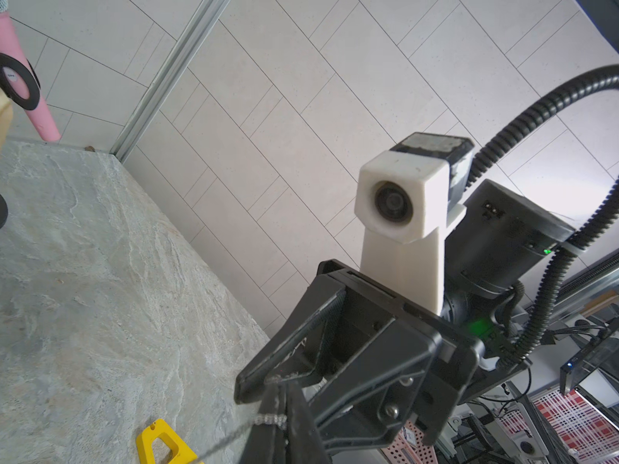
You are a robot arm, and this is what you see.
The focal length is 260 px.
Report the depth value at the spot at (209, 247). (in inches)
28.4
How far does the spot at (198, 289) lie from the point of view of this shot in inches?
23.0
How far away does the spot at (248, 418) sit from the point where this was shot in inches?
18.5
Find the distance between the spot at (513, 76) and the camera. (in inches)
22.6
How far does the spot at (175, 130) lie from the point of view of this shot in inches?
26.6
For my depth test, please say which of the spot at (536, 177) and the spot at (54, 80) is the farther object.
spot at (536, 177)
Estimate, in the real 3D scene, the distance from the spot at (198, 289) to the spot at (175, 130). (in inches)
15.9
